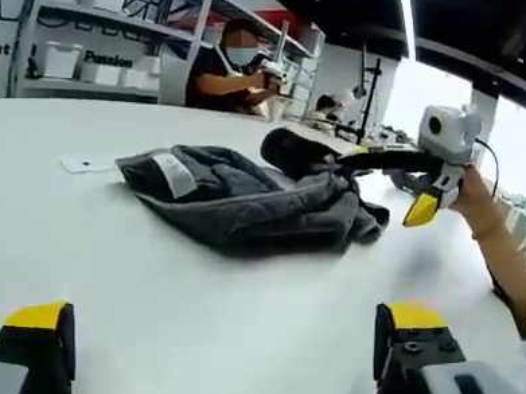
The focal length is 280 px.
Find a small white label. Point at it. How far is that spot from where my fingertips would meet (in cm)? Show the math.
Where the fingertips would meet: at (227, 287), depth ≈ 12.4 cm
Small white label: at (179, 178), depth ≈ 29.6 cm
Forward = object depth - fingertip depth = 29.6 - 12.4 = 17.2 cm
Right of the fingertips ≈ -5.3 cm
Down from the fingertips ≈ -5.0 cm
Total distance = sqrt(forward^2 + right^2 + down^2) = sqrt(17.2^2 + (-5.3)^2 + (-5.0)^2) = 18.7 cm
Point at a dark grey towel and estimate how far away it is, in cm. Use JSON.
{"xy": [209, 191], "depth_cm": 31.5}
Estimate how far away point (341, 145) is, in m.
1.452
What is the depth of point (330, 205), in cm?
29.9
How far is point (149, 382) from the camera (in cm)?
10.9
